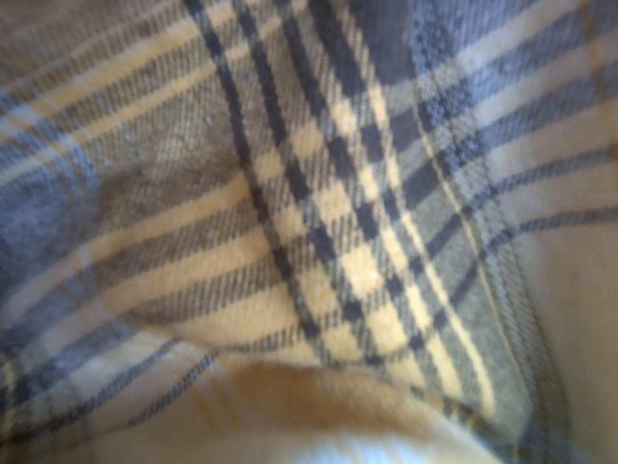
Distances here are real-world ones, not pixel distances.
The segment joining the point at (437, 32) and the point at (360, 380) has a length of 9.5 centimeters.
From the viewpoint of this photo, the point at (437, 32) is 6.1 centimeters away.
Of the point at (360, 380) and the point at (581, 58), the one farther from the camera is the point at (360, 380).
Seen from the camera, the point at (470, 160) lies at a depth of 6.6 centimeters.
Going straight from the point at (470, 160) to the point at (329, 72) covers 4.2 centimeters.
